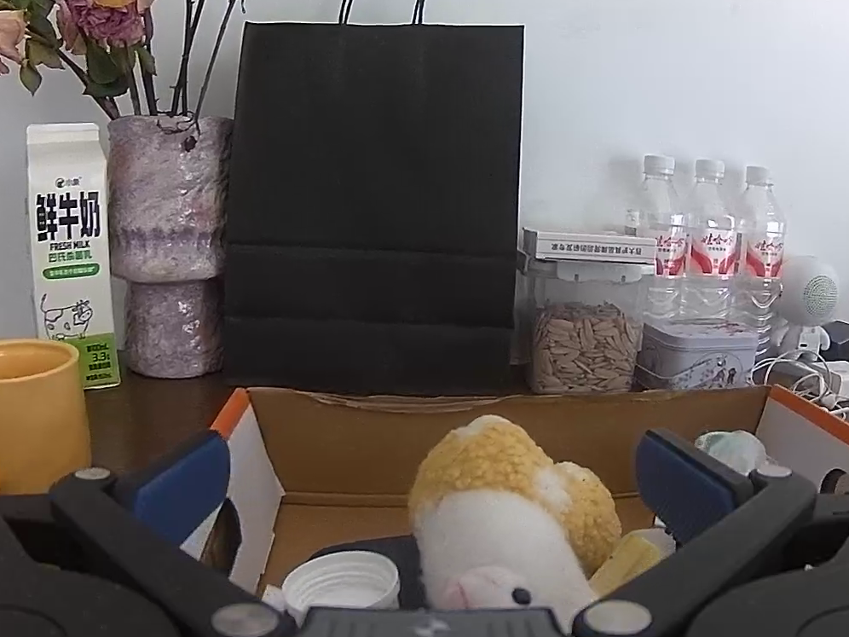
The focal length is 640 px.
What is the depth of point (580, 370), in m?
0.558
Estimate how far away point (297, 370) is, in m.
0.554
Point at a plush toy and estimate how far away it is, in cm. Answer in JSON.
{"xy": [511, 526], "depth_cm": 20.1}
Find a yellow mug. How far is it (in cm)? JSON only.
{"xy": [13, 418], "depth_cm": 30.0}
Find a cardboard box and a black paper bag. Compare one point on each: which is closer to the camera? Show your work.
Cardboard box: at (320, 468), depth ≈ 34.7 cm
Black paper bag: at (373, 171), depth ≈ 53.9 cm
Comparison: 34.7 < 53.9
Answer: cardboard box
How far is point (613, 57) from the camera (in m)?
0.637
